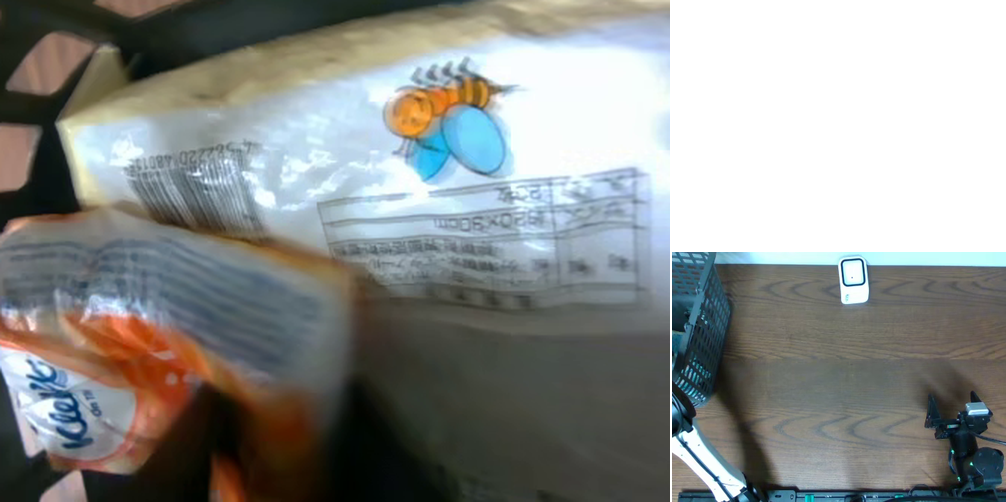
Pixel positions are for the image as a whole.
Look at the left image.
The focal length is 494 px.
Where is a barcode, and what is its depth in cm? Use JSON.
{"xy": [190, 190], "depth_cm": 8.5}
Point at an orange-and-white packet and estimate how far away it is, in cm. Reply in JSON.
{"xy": [140, 337], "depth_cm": 8.4}
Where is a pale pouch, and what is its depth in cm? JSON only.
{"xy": [496, 214], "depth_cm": 6.7}
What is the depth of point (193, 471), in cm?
6.6
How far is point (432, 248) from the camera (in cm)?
7.2
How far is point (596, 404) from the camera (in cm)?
7.1
